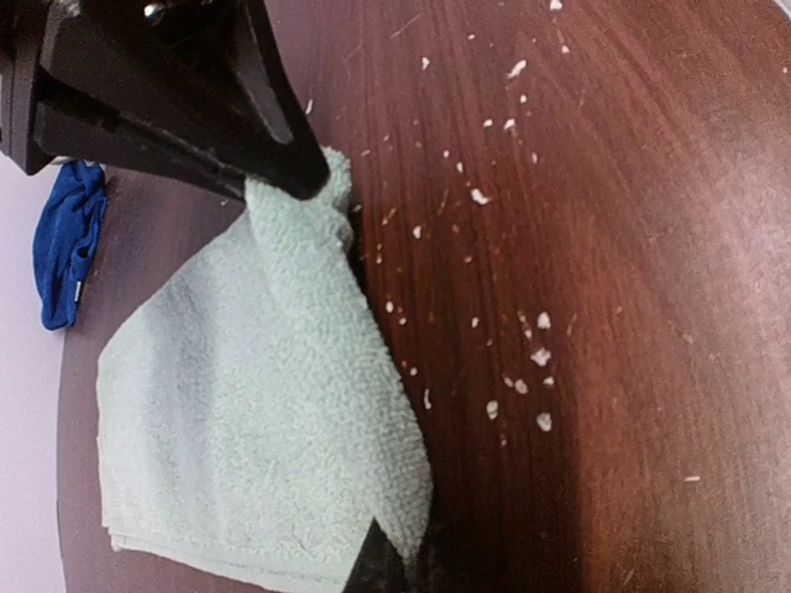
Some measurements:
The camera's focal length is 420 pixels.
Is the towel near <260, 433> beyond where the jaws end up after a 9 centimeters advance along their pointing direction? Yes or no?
No.

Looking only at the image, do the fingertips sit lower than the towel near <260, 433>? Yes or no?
Yes.

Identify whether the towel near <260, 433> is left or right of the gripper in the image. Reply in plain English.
Relative to my fingers, the towel near <260, 433> is on my left.

